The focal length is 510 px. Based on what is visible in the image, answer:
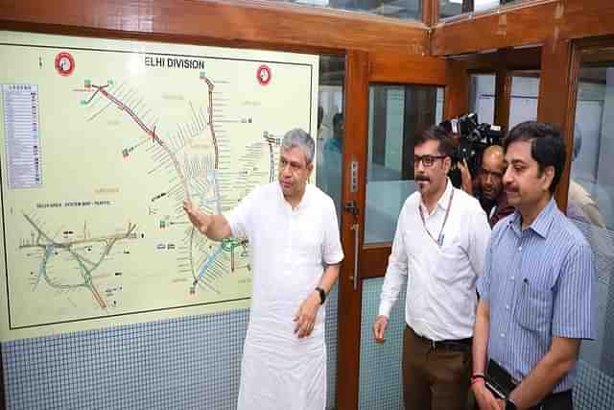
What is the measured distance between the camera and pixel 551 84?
2.03m

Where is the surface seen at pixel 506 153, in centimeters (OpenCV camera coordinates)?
(61, -16, 156)

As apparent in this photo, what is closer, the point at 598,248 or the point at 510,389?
the point at 510,389

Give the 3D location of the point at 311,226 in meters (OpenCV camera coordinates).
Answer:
(0.02, 0.08, 2.04)

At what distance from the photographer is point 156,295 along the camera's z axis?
7.38 feet

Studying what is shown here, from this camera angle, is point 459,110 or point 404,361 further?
point 459,110

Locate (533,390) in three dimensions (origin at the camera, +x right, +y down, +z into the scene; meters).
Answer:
(0.66, 0.54, 1.48)

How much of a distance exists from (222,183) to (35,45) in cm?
91

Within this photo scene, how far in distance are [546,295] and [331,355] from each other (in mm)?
1439

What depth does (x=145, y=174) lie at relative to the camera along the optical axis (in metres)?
2.16

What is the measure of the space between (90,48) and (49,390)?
4.63 ft

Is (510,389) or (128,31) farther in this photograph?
(128,31)

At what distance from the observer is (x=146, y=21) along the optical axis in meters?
2.05

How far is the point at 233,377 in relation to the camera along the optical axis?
2.48 meters

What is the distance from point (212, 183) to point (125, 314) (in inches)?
26.7

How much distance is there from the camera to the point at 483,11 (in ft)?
7.81

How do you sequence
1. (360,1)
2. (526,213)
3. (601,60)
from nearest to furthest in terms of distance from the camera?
(526,213) → (601,60) → (360,1)

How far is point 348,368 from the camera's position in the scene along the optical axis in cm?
264

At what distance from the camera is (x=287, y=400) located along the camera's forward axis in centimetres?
206

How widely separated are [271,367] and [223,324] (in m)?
0.47

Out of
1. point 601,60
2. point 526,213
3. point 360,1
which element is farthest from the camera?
point 360,1

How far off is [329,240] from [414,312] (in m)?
0.46

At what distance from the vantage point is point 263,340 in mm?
2033
